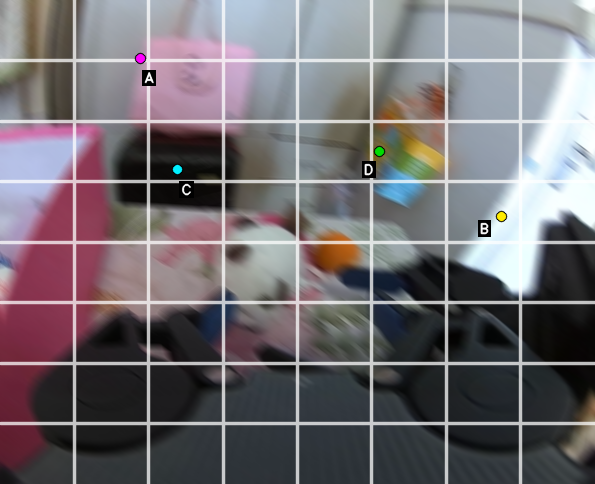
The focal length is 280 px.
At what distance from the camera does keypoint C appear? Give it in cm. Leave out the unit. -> 66.0
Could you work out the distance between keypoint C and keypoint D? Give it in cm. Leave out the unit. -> 57.2
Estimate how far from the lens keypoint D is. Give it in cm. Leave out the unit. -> 78.0
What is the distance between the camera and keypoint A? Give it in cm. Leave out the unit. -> 60.0
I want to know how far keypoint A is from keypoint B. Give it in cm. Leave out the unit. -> 105.3
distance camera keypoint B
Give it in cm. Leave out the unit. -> 52.2
